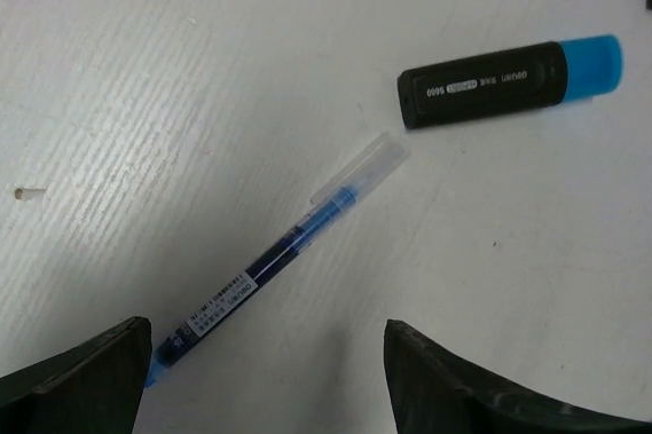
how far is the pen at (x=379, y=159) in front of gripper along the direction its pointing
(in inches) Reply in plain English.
3.1 inches from the fingertips.
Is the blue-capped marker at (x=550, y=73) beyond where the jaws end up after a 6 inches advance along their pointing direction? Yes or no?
No
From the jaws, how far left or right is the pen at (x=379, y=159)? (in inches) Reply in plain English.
Maybe 1.8 inches to the right.
